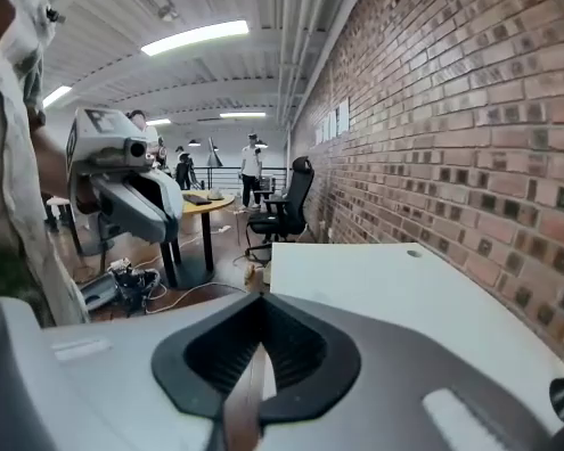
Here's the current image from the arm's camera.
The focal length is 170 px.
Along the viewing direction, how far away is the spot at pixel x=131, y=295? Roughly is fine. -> ~1.0m
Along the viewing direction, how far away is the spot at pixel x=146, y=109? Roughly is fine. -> ~3.1m
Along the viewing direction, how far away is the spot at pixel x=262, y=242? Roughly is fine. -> ~2.2m
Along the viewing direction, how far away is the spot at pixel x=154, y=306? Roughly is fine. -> ~1.0m
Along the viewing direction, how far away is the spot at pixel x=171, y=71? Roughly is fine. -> ~2.1m
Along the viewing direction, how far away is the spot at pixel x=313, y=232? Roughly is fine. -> ~2.4m
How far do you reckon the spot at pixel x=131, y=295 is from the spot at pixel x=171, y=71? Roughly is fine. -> ~3.7m
